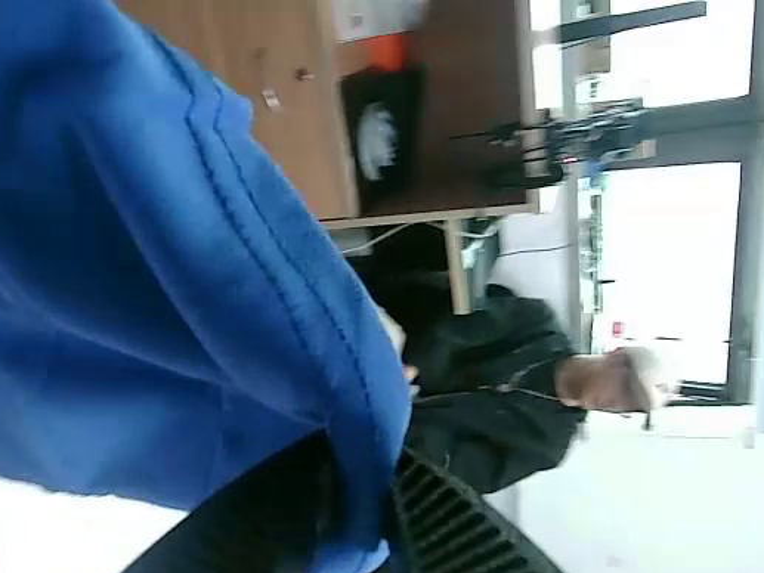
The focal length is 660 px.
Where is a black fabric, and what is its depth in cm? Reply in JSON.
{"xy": [494, 439], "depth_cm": 166.4}
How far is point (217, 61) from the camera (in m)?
1.164
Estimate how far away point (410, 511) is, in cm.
10.9
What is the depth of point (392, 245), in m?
1.804
